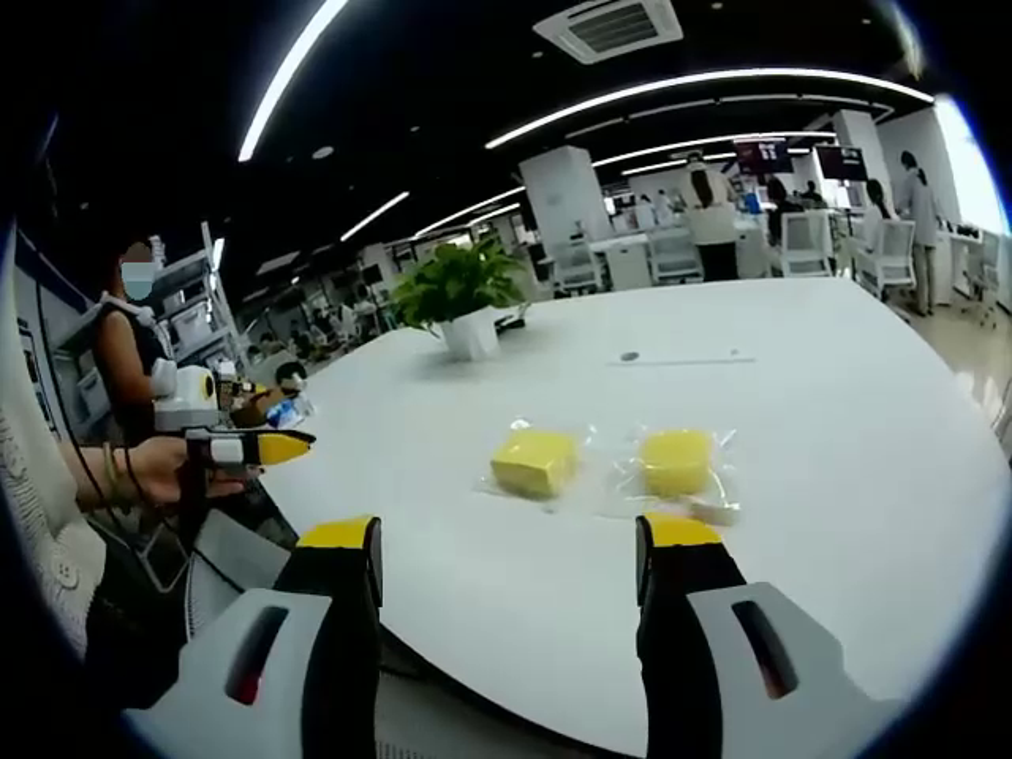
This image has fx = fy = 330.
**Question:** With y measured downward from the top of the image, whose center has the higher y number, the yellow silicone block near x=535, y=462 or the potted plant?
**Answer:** The yellow silicone block.

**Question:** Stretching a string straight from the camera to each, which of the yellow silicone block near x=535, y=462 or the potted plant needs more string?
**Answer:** The potted plant.

